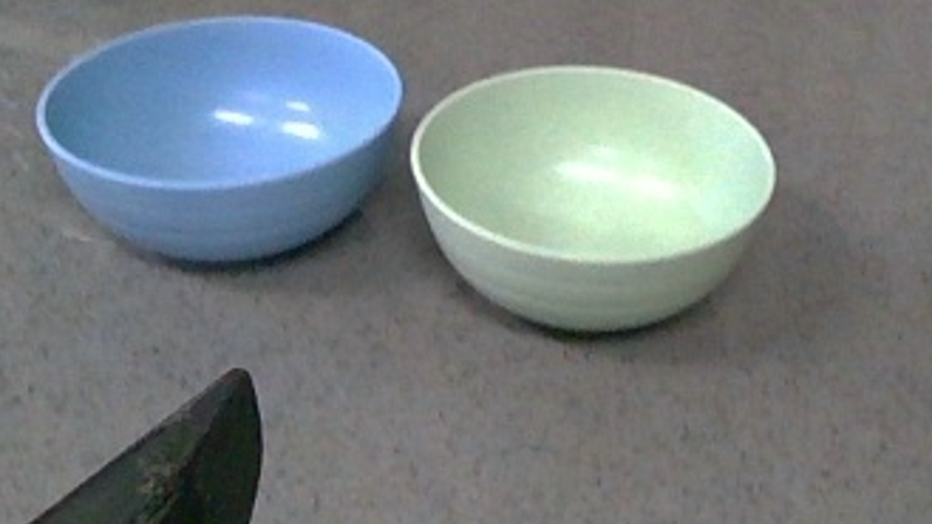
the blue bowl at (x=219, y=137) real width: 12.3 cm
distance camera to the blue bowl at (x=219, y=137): 48.1 cm
